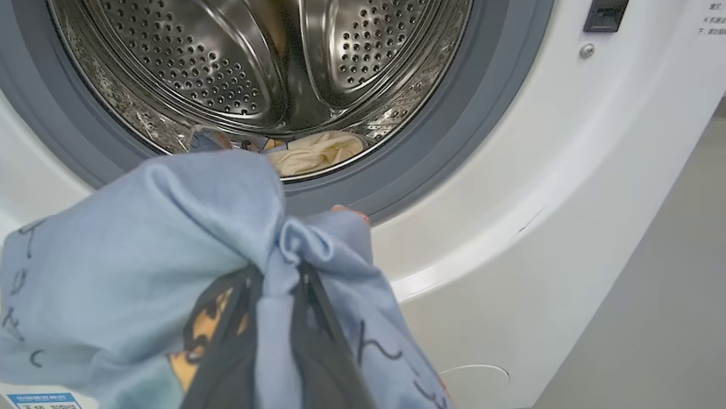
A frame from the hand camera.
Which one's nearer, the blue printed garment at (125,288) or the point at (431,129)?
The blue printed garment at (125,288)
What's the range from the camera to the point at (284,5) (cm)?
54.3 cm
For this image, is the point at (90,109) less than 12 cm away from the camera? (Y/N)
N
What depth does the camera see the point at (18,182) at (cm)?
24.6 cm
Is the point at (663,112) more in the foreground than the point at (320,375)? (Y/N)
N
Camera-to-point at (4,37) range (cm)?
19.6 cm
